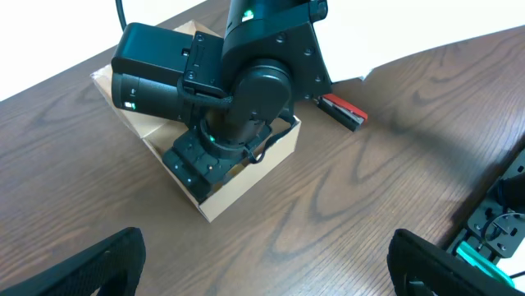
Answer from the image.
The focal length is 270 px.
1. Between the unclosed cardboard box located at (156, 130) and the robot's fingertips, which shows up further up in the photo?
In the photo, the unclosed cardboard box located at (156, 130) appears further up.
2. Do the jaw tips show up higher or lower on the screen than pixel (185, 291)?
In the picture, the jaw tips appear higher than pixel (185, 291).
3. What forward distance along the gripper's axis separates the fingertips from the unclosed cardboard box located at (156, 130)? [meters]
0.294 m forward.
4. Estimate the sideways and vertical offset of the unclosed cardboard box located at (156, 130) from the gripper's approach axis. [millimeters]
It's 160 mm left and 77 mm down in the gripper's frame.
